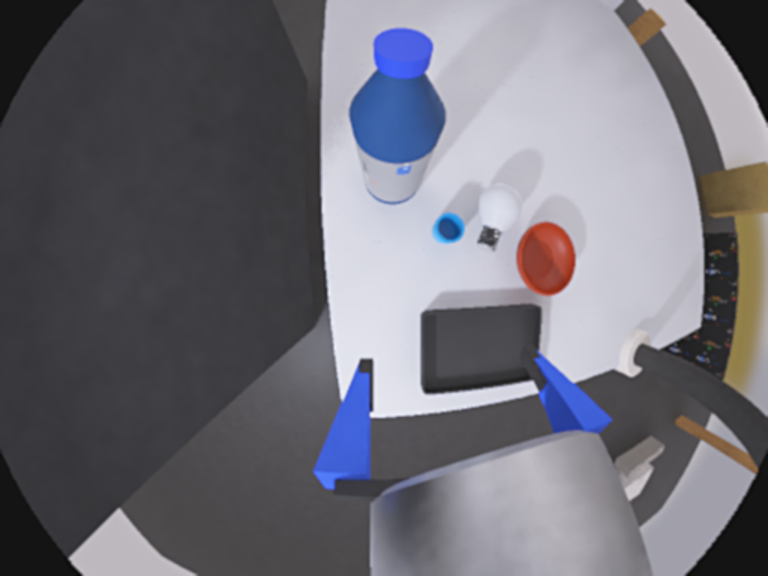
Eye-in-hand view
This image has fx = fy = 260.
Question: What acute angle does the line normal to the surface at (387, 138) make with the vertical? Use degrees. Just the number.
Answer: 63

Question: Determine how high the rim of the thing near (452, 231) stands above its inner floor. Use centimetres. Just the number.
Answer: 2.8

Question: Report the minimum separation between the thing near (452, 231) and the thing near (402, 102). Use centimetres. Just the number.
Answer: 4.1

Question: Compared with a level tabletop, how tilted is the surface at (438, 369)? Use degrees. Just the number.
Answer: 0

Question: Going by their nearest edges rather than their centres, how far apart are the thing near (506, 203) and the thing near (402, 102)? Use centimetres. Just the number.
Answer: 7.4

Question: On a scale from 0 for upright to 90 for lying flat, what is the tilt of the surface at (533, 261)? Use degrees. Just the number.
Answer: 90

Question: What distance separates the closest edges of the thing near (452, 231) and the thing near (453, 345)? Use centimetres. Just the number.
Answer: 8.0

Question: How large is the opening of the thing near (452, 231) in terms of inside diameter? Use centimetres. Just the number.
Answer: 2.8

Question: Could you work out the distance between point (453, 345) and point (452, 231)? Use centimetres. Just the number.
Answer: 14.5

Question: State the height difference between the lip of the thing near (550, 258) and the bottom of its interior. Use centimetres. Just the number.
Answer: 2.8

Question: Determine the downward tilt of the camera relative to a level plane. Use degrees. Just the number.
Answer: 85

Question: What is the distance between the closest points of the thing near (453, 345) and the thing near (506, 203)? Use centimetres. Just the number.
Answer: 6.8

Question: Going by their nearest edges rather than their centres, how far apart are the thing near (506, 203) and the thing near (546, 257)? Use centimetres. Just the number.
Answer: 1.9

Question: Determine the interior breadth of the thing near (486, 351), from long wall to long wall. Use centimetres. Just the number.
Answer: 10.4

